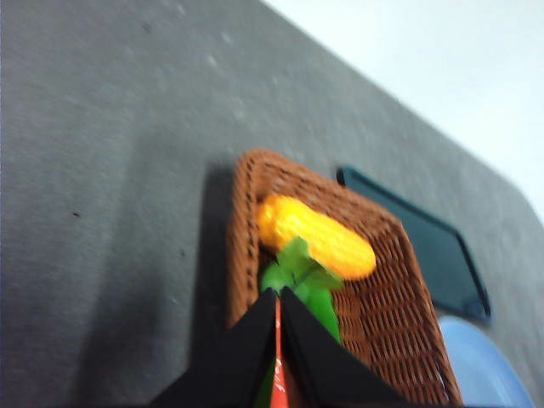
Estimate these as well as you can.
Question: Work out which of point (129, 16) and point (312, 163) is closer to the camera. Answer in JSON.
Answer: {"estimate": "point (129, 16)"}

Question: Work out which of point (421, 106) and point (294, 206) is closer to the camera. Answer in JSON.
Answer: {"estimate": "point (294, 206)"}

Question: Work out which of point (405, 59) and point (91, 263) is closer to the camera. Answer in JSON.
Answer: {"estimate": "point (91, 263)"}

Question: how far away is point (471, 60) from the camera in this shot
I need it in centimetres. Answer in JSON.
Answer: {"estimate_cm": 78.2}

Question: What's the 3D distance point (405, 59) to point (312, 163) in centimetres? Answer in JSON.
Answer: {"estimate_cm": 44.0}

